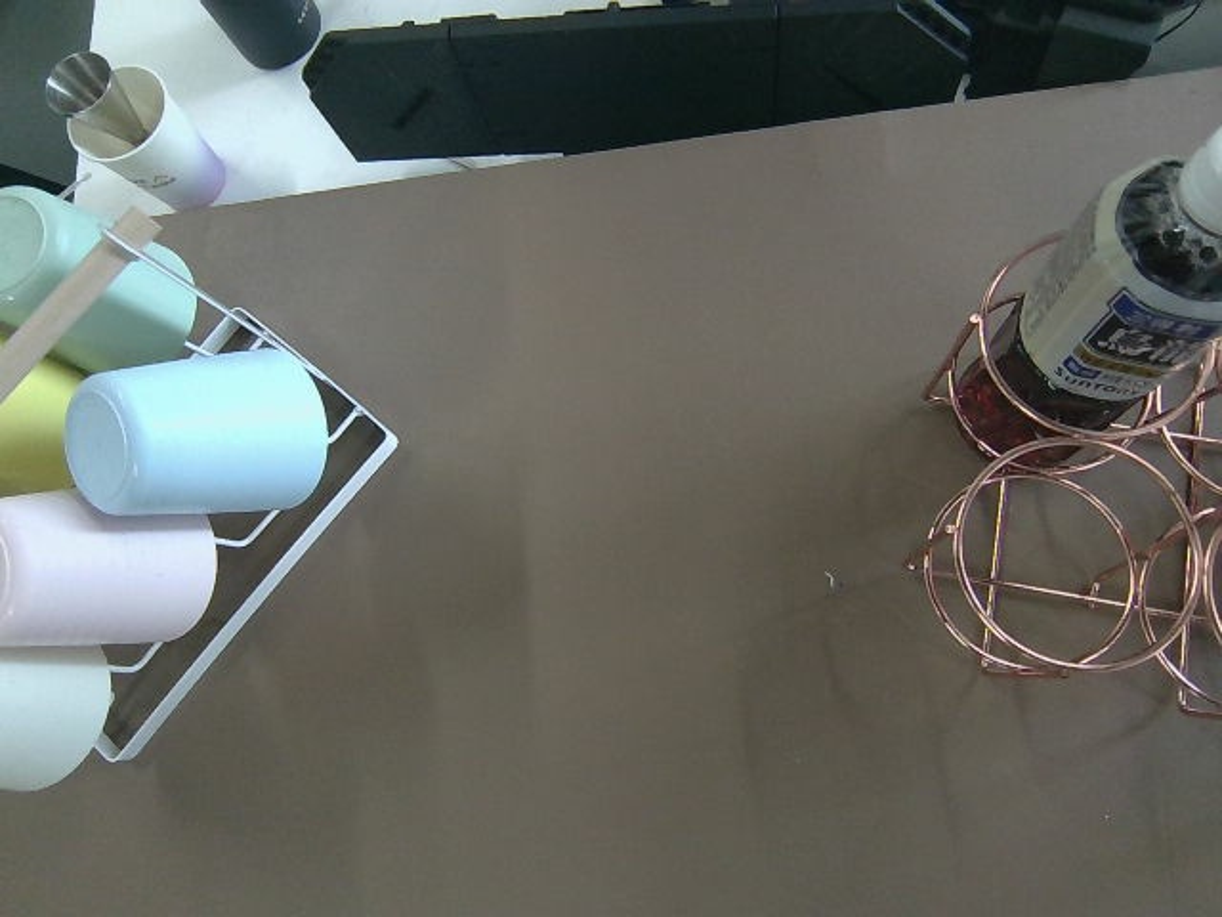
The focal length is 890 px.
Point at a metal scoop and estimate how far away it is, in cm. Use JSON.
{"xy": [86, 94], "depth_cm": 58.9}
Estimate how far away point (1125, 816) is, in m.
0.407
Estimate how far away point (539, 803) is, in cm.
44.7
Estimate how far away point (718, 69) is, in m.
0.513
